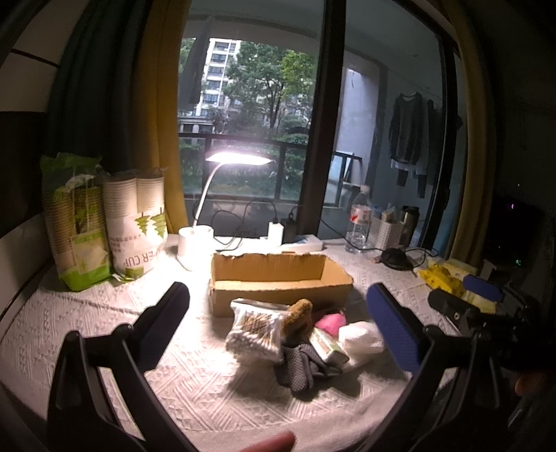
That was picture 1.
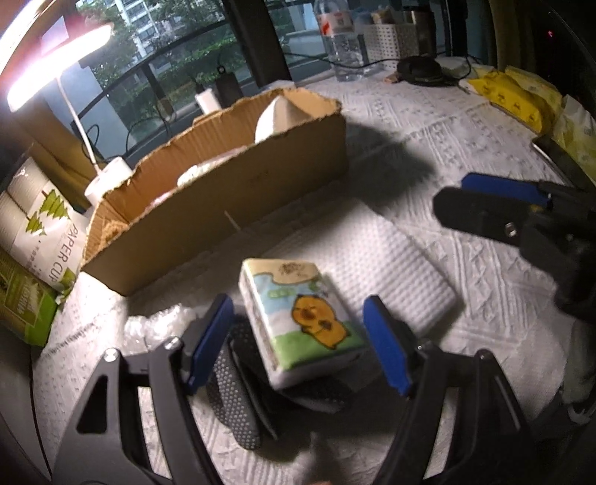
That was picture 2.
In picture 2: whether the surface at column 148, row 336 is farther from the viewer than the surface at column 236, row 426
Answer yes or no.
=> yes
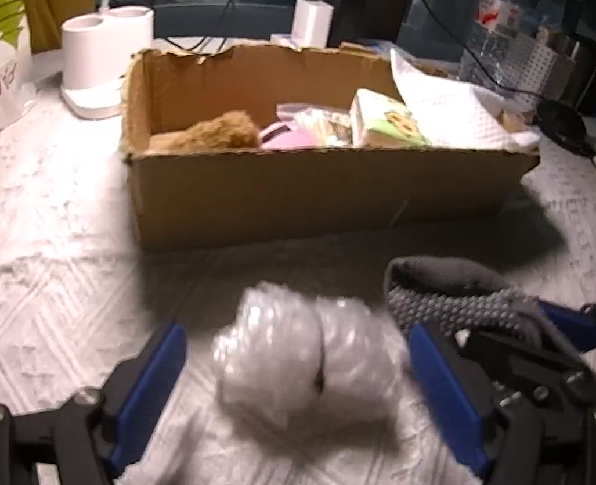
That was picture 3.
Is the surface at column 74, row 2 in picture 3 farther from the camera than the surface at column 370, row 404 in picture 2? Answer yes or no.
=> yes
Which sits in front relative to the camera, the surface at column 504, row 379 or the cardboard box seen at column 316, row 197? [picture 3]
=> the surface at column 504, row 379
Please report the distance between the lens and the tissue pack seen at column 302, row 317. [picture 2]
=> 9.5 cm
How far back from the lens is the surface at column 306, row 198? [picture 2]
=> 19.6 cm
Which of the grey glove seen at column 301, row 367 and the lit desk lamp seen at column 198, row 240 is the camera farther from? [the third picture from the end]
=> the lit desk lamp
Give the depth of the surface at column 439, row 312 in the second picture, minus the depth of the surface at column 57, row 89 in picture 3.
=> -16.5 cm
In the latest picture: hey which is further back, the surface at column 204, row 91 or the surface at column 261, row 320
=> the surface at column 204, row 91
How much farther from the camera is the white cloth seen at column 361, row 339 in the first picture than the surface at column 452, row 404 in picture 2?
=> 17.6 cm
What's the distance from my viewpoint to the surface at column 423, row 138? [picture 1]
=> 132.2 cm
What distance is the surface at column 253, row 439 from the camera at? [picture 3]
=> 12.5 cm
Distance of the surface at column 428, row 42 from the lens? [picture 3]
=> 187.5 cm
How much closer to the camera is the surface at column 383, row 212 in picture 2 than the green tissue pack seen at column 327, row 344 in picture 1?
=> 8.4 cm
